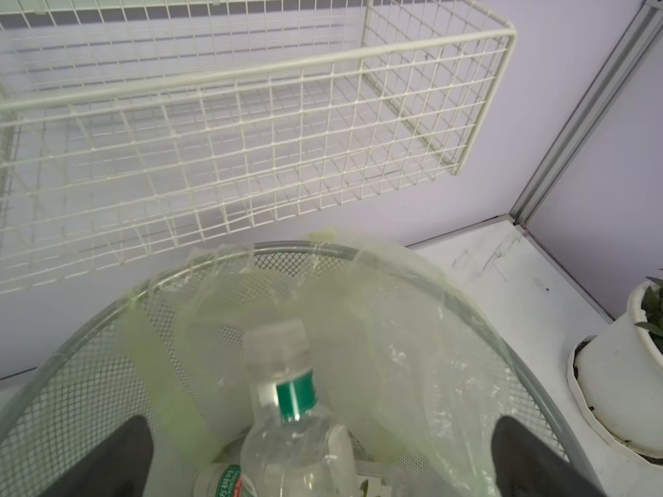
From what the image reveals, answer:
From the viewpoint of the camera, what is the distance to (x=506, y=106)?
0.470 m

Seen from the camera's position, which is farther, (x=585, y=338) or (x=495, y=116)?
(x=585, y=338)

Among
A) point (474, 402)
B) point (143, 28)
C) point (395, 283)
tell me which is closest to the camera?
point (474, 402)

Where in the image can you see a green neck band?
(296, 397)

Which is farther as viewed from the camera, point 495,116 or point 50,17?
point 495,116

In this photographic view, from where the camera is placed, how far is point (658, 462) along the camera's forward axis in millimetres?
415

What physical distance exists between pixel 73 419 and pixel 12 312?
0.294 m

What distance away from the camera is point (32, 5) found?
0.195m

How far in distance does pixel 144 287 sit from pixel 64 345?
4.2 centimetres

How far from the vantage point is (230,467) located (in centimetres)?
33.9

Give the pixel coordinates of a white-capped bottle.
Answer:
(223, 489)

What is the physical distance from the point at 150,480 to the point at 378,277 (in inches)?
8.71

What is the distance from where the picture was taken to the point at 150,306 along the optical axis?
7.30 inches

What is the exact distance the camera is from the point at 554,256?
678mm

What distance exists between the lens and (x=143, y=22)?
0.229 meters

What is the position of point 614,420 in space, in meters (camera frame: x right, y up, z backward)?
(0.348, -0.198, -0.423)

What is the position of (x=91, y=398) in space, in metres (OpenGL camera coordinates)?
(-0.128, -0.075, -0.178)

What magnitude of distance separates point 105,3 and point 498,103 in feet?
1.470

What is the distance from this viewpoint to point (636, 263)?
1.809 feet
